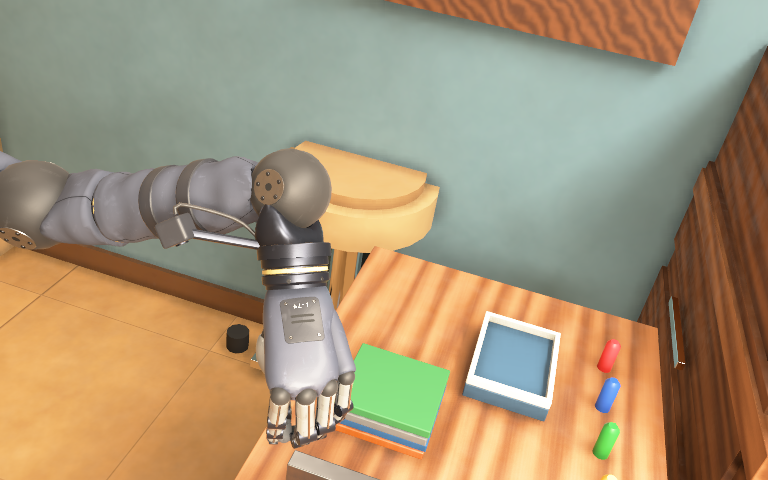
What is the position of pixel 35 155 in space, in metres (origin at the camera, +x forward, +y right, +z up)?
(2.190, -1.110, 0.269)

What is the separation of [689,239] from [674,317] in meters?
0.248

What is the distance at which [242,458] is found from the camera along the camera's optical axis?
1803 millimetres

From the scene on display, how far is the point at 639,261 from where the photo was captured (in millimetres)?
1764

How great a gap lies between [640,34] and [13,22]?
5.536 feet

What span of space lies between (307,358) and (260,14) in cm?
135.8

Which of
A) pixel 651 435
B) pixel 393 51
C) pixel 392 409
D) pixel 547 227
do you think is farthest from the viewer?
pixel 547 227

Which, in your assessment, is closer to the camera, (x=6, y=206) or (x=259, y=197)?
(x=259, y=197)

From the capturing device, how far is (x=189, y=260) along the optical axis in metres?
2.222

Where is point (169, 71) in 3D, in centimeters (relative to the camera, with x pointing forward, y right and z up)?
(189.1, -59.0, 46.3)

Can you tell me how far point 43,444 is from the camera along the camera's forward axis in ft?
5.749

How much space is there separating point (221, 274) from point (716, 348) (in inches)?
59.23

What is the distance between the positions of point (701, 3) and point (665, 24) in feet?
0.273

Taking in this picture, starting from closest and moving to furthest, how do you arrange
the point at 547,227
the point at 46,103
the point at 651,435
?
the point at 651,435 < the point at 547,227 < the point at 46,103

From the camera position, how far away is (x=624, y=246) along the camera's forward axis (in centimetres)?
175.6

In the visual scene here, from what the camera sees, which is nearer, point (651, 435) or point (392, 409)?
point (392, 409)

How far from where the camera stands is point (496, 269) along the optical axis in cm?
190.1

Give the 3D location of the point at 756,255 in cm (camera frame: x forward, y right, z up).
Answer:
(115.6, 62.6, -2.6)

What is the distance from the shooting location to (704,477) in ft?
3.511

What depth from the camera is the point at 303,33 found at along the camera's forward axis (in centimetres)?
172.2

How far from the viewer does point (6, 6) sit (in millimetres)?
1941

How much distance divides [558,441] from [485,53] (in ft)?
3.218

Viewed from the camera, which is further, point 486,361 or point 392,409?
point 486,361
